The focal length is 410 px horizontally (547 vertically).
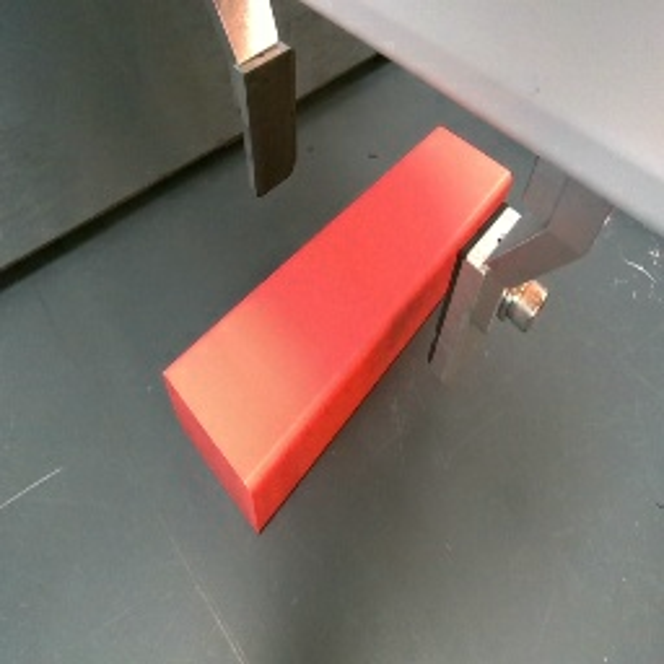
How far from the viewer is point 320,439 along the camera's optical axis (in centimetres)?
12.8

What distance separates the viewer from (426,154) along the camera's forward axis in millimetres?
179

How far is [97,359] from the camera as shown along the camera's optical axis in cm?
14.9

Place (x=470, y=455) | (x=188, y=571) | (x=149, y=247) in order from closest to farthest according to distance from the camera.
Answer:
(x=188, y=571) → (x=470, y=455) → (x=149, y=247)

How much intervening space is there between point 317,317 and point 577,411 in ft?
0.336

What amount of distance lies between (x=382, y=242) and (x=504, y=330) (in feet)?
0.200

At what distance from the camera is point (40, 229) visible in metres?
0.162

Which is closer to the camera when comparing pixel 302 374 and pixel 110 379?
pixel 302 374

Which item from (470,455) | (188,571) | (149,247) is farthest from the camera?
(149,247)

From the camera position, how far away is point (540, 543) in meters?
0.127

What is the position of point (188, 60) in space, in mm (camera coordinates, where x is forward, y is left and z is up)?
(191, 65, 98)

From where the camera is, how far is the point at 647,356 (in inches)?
6.54

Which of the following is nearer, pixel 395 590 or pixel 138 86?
pixel 395 590

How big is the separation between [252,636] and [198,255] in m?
0.116

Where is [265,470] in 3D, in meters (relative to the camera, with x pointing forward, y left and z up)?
(0.108, 0.015, -0.027)

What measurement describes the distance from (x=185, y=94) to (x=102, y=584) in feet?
0.522

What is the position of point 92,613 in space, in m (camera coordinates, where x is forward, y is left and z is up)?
(0.111, 0.064, -0.058)

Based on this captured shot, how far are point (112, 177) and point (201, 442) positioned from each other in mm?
106

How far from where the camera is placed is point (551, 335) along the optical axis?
0.168m

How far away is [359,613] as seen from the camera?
115 millimetres

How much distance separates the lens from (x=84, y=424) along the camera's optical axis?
0.137 metres

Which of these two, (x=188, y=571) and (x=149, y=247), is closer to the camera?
(x=188, y=571)

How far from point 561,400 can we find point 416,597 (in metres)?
0.082
